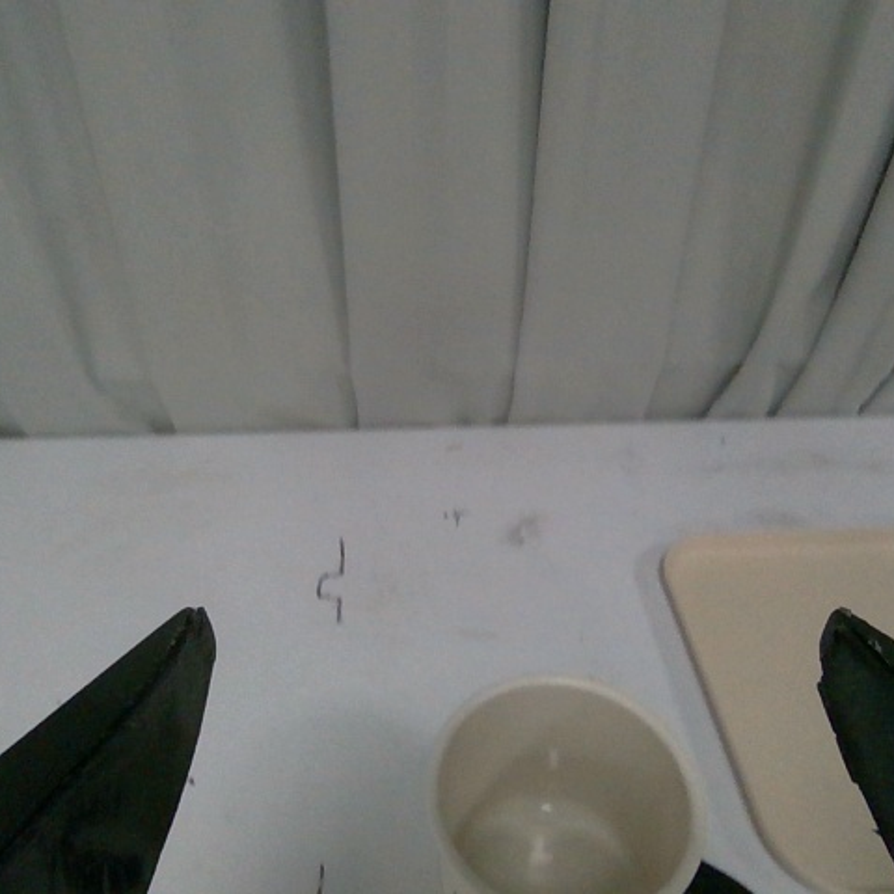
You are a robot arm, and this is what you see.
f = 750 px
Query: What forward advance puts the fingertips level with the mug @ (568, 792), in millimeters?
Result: The gripper's remaining advance to be level with the mug @ (568, 792) is 133 mm.
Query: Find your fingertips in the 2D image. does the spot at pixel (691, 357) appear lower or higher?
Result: The spot at pixel (691, 357) is higher in the 2D image.
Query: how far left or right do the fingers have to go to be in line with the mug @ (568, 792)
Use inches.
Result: The TCP must translate sideways to align with the mug @ (568, 792), by 2.0 in to the right.
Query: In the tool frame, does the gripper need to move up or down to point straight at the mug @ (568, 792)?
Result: In gripper coordinates, pointing straight at the mug @ (568, 792) requires the gripper to move down.
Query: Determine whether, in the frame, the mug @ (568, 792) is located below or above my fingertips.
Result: The mug @ (568, 792) appears below the fingertips in the frame.
